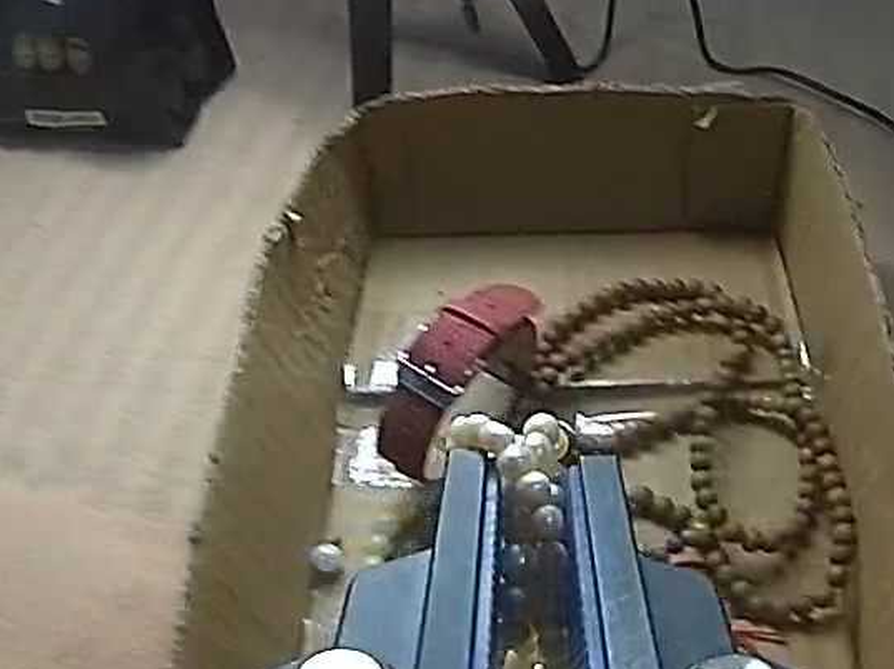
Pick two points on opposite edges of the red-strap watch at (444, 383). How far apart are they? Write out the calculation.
True span: about 6.4 cm
Endpoints: (378, 449), (534, 294)
Apparent span = sqrt((534 - 378)^2 + (449 - 294)^2) = 220 px
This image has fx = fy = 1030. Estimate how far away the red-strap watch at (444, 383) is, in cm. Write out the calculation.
Distance from the camera = focal length * true span / apparent span = 1030 * 6.4 / 220 = 30.0 cm
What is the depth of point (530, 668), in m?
0.11
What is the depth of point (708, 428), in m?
0.31
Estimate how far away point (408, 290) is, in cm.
37.1
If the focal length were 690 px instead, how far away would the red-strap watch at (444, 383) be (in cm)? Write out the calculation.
Distance from the camera = focal length * true span / apparent span = 690 * 6.4 / 220 = 20.1 cm
